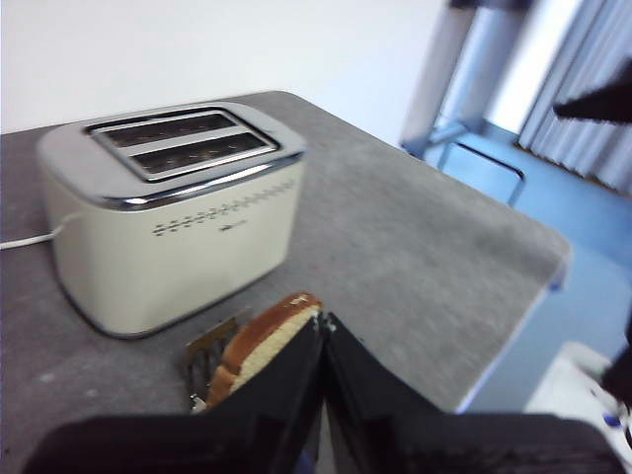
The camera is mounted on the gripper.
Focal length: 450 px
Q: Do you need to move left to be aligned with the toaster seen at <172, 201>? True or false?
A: true
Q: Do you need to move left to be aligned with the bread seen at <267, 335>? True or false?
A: true
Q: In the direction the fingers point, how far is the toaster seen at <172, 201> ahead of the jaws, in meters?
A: about 0.261 meters
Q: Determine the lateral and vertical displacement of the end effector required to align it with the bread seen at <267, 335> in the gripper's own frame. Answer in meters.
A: 0.043 meters to the left and 0.115 meters down
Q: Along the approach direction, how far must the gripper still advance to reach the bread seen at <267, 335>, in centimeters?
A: about 18.4 centimeters
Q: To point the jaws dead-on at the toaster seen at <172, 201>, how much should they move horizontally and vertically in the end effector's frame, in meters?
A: 0.129 meters to the left and 0.034 meters down
